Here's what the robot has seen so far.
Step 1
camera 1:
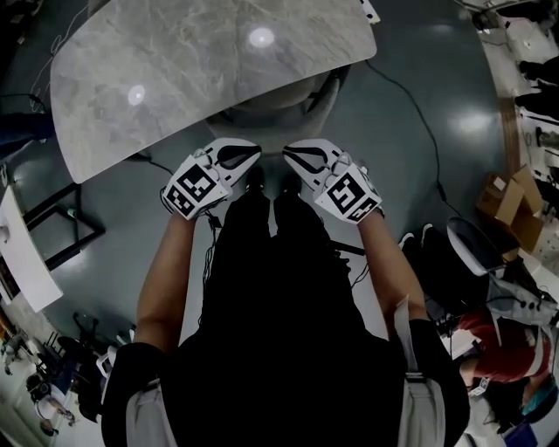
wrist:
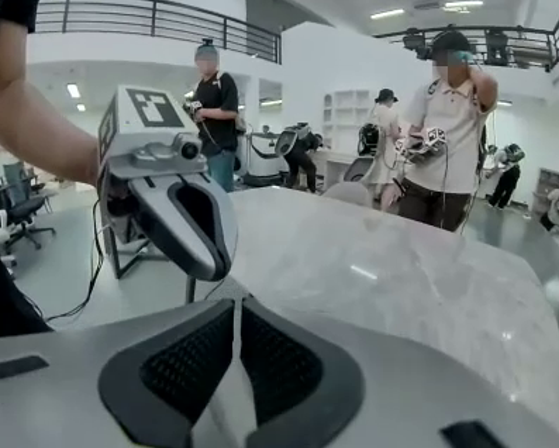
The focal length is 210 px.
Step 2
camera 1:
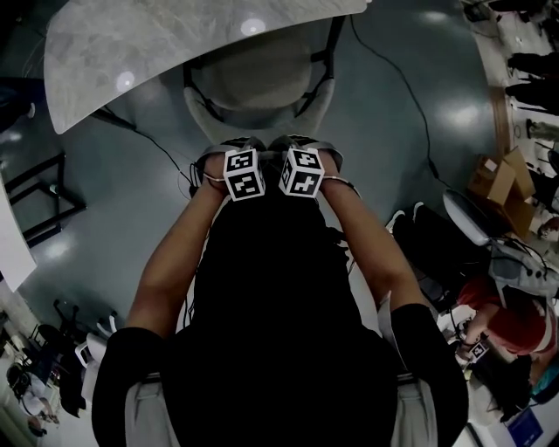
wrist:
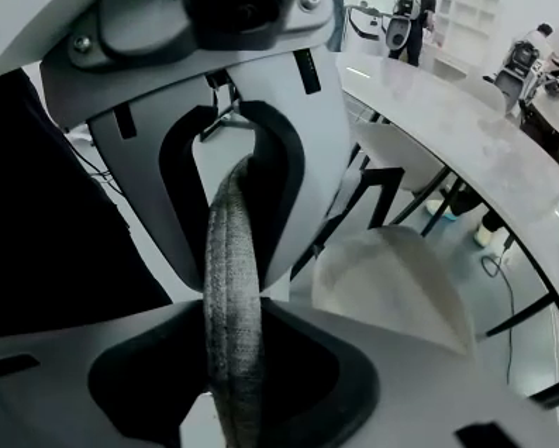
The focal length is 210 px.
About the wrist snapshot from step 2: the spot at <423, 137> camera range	31.8 cm
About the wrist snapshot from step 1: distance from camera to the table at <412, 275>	46.7 cm
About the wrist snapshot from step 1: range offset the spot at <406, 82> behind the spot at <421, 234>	216.9 cm
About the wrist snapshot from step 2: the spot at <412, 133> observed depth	32.3 cm
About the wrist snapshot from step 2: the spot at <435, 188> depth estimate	69.5 cm
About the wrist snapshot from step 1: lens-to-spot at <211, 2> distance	283.4 cm
